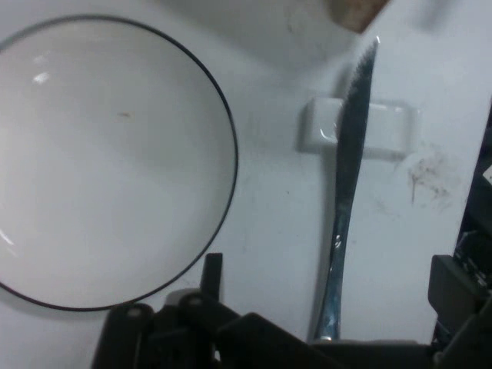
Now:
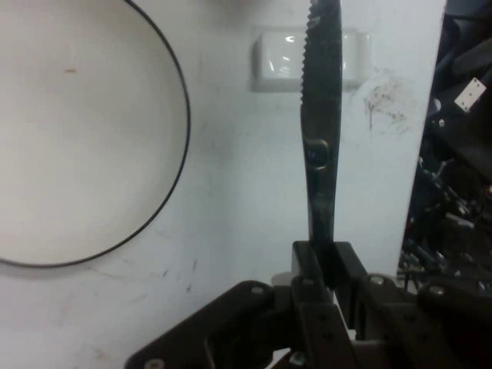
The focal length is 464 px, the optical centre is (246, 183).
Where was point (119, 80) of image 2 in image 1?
[172, 127]
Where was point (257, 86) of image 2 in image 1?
[305, 147]
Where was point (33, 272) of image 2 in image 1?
[61, 308]
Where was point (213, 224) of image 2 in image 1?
[246, 279]
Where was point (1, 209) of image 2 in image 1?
[40, 241]
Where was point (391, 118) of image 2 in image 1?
[434, 193]
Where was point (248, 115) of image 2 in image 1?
[292, 174]
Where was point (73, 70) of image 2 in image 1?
[129, 113]
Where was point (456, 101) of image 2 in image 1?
[484, 174]
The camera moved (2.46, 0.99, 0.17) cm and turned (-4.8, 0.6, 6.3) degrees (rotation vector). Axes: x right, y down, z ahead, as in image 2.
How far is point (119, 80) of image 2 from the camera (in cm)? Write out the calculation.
Same point in image 1: (172, 127)
Lens distortion: small
With the camera's turn undone = (172, 127) rotated by (4.8, -0.6, -6.3) degrees = (158, 96)
Shift in x = 158 − 119 = 39 px
Pixels from centre = 158 − 246 = -88 px
Depth = (focal length × move right − pixels from centre × move ahead) / shift = (464 × 2.46 − (-88) × 0.17) / 39 = (1141.44 − (-14.96)) / 39 = 1156.4 / 39 = 29.7 cm
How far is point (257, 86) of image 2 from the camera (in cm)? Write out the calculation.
Same point in image 1: (305, 147)
Lens distortion: small
With the camera's turn undone = (305, 147) rotated by (4.8, -0.6, -6.3) degrees = (294, 102)
Shift in x = 294 − 257 = 37 px
Pixels from centre = 294 − 246 = 48 px
Depth = (focal length × move right − pixels from centre × move ahead) / shift = (464 × 2.46 − 48 × 0.17) / 37 = (1141.44 − 8.16) / 37 = 1133.28 / 37 = 30.6 cm
